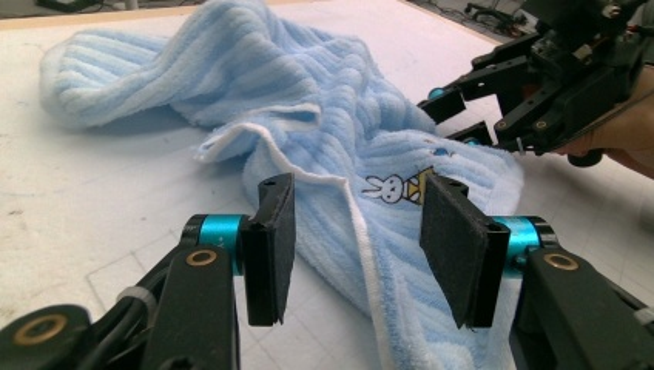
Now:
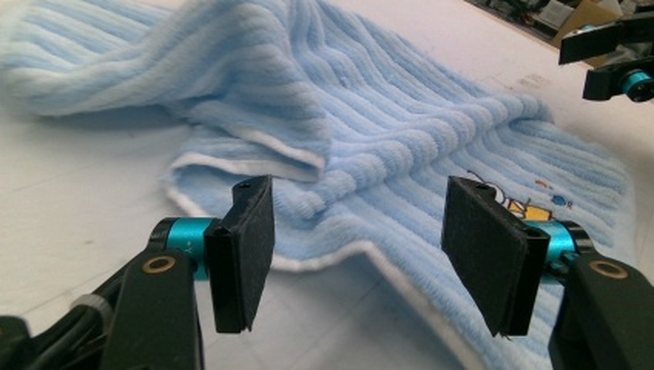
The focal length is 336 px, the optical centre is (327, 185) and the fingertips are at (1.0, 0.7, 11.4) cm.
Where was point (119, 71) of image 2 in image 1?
[144, 77]
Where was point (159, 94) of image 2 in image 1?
[177, 91]
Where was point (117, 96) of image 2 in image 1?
[146, 96]
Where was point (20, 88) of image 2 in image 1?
[72, 105]
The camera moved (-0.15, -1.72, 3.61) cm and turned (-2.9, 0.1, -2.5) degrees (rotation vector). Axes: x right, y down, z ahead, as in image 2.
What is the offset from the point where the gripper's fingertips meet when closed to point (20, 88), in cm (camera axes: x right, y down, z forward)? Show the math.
Same point in image 1: (72, 105)
Lens distortion: small
Corrected for the turn = (72, 105) rotated by (2.9, -0.1, 2.5) degrees = (72, 75)
Disparity in x = 72 - 20 = 52 px
Pixels from centre = 72 - 327 = -255 px
Depth = (focal length × move right - pixels from centre × move ahead) / disparity = (336 × (-0.15) - (-255) × 3.61) / 52 = (-50.4 - (-920.55)) / 52 = 870.15 / 52 = 16.7 cm
Right of the camera ≈ -15.4 cm
Down from the camera ≈ -4.9 cm
From the fingertips = (right, down, depth) - fingertips = (-15.4, -4.9, 16.7) - (1.0, 0.7, 11.4) = (-16.4, -5.6, 5.3) cm
Between the fingers? no
